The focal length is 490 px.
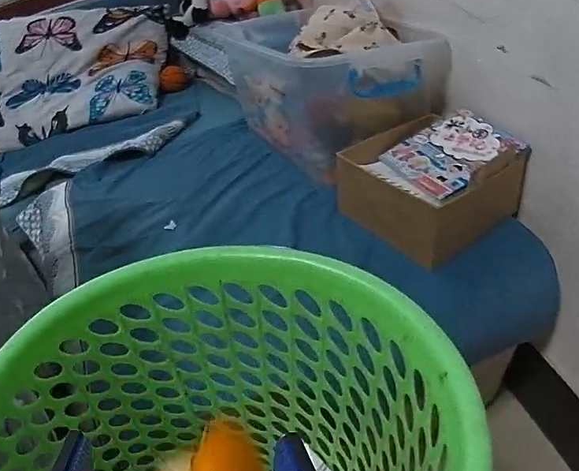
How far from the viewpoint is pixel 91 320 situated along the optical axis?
284 millimetres

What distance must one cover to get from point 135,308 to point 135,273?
0.024 m

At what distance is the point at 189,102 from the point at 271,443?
3.799 feet

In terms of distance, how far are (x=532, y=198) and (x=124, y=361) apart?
71.8 centimetres

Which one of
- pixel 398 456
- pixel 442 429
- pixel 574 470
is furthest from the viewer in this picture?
pixel 574 470

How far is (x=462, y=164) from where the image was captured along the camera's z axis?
738 millimetres

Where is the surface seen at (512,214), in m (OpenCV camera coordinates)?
(0.390, -0.049, 0.785)

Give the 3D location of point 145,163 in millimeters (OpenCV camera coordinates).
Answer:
(-310, -164, 1034)

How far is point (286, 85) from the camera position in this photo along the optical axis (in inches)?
32.88

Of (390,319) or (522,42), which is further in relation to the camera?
(522,42)

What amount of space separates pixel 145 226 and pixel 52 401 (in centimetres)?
59.6

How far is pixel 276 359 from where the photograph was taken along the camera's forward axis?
33.5cm

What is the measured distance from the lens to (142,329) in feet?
1.021

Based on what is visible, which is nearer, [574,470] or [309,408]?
[309,408]

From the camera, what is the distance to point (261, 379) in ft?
1.140

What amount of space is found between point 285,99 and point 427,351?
70.2 centimetres

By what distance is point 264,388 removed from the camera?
35.2cm

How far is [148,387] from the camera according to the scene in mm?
328

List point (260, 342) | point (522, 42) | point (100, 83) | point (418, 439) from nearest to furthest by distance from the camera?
1. point (418, 439)
2. point (260, 342)
3. point (522, 42)
4. point (100, 83)

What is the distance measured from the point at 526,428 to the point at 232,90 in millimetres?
1105

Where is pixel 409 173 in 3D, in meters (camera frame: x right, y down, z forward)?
(0.194, -0.102, 0.766)

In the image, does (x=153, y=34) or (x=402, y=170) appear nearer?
(x=402, y=170)

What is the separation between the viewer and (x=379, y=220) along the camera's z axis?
73.7 centimetres
